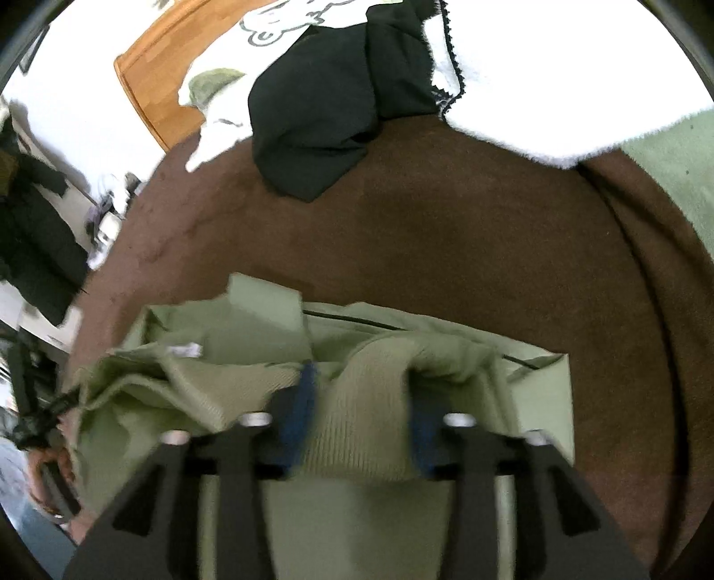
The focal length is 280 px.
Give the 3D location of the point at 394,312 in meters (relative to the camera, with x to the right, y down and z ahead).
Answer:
(0.025, 0.009, 0.182)

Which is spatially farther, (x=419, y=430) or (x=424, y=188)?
(x=424, y=188)

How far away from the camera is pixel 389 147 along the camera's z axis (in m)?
0.28

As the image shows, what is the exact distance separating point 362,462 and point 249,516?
0.05 metres

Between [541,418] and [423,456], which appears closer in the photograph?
[423,456]

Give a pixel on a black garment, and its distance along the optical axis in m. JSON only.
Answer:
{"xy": [313, 115], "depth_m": 0.251}

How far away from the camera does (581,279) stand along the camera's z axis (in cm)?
15.3

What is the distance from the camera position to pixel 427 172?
0.800ft

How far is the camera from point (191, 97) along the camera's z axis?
1.638 feet

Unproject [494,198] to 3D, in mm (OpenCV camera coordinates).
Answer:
(120, -86, 206)

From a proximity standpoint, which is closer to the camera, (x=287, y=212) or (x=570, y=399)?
(x=570, y=399)

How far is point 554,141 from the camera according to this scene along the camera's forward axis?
0.574 ft

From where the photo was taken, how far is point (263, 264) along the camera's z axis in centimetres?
25.9

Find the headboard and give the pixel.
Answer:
(160, 84)

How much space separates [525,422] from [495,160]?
23.5cm

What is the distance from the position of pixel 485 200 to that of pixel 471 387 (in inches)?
6.35

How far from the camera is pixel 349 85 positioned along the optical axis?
0.23 meters

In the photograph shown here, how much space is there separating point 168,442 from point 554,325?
21.3 centimetres

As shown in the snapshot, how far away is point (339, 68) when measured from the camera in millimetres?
226
